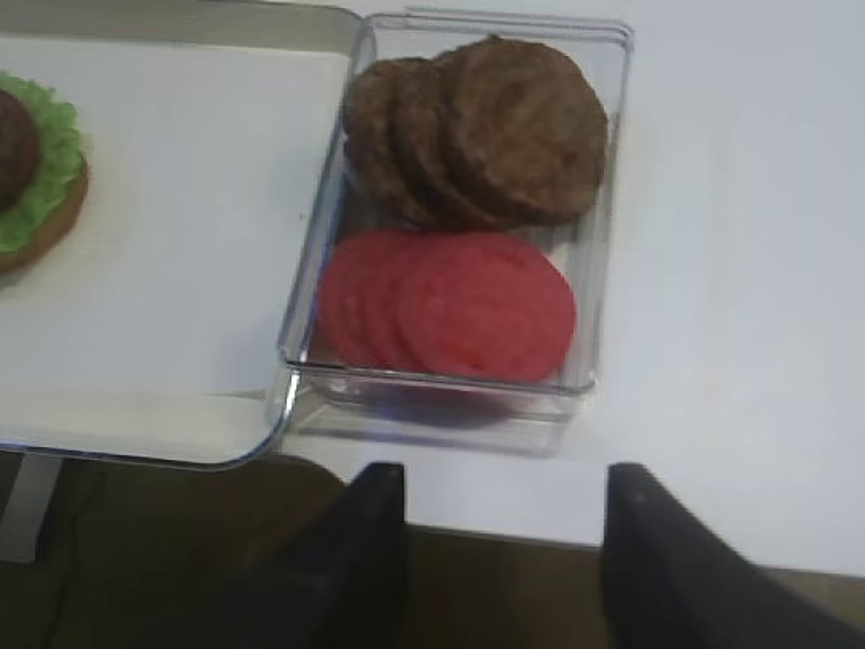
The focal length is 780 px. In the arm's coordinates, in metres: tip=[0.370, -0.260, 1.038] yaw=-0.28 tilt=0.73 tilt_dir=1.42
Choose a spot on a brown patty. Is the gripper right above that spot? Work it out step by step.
Brown patty: pixel (524, 137)
Where the gripper would land: (563, 619)
Offset right in the image ≈ -0.012 m
Offset up in the image ≈ 0.208 m
Image right, in the arm's axes = (cos(yaw), sin(yaw)) = (cos(-0.28), sin(-0.28)) = (0.961, -0.276)
Image up, in the arm's axes = (-sin(yaw), cos(yaw)) = (0.276, 0.961)
Move = offset right · image right + offset up · image up = -0.012 · (0.961, -0.276) + 0.208 · (0.276, 0.961) = (0.046, 0.203) m
Goal = tip + move = (0.370, -0.260) + (0.046, 0.203) = (0.416, -0.057) m
Distance to move = √(0.046² + 0.203²) = 0.208 m
Lined up (within 0.02 m)? 0.208 ≥ 0.02, so no
